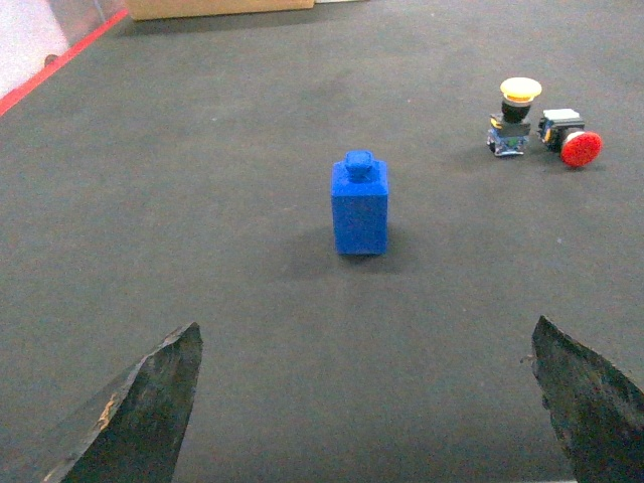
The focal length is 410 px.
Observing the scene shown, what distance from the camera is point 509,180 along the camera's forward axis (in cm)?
44.2

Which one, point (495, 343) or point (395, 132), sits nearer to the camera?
point (495, 343)

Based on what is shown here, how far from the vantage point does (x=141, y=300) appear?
0.361 meters

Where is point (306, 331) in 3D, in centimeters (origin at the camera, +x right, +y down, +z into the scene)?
(-1.9, 6.4, 32.6)

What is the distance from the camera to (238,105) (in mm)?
637

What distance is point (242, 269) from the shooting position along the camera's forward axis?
1.245 ft

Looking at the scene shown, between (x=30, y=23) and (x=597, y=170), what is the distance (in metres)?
1.041

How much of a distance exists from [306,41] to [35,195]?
0.589 metres

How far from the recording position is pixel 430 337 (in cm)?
31.5

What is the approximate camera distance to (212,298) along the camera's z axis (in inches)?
14.05

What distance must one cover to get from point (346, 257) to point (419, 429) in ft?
0.536

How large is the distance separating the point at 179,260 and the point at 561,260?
13.89 inches

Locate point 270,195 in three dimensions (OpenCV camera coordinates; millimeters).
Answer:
(-68, -63, 457)

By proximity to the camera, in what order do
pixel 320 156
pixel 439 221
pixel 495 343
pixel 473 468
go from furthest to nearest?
pixel 320 156, pixel 439 221, pixel 495 343, pixel 473 468

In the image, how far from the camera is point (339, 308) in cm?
34.0

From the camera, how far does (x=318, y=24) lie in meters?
0.907

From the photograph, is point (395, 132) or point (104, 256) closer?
point (104, 256)

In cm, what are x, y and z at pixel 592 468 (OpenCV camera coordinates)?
(5.2, 4.4, 8.1)

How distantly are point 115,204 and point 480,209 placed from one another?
40.4cm

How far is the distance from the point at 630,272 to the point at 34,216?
1.989 ft

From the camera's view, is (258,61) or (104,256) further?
(258,61)

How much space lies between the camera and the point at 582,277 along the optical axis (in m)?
0.344

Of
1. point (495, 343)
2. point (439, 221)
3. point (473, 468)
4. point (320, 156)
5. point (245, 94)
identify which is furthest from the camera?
point (245, 94)
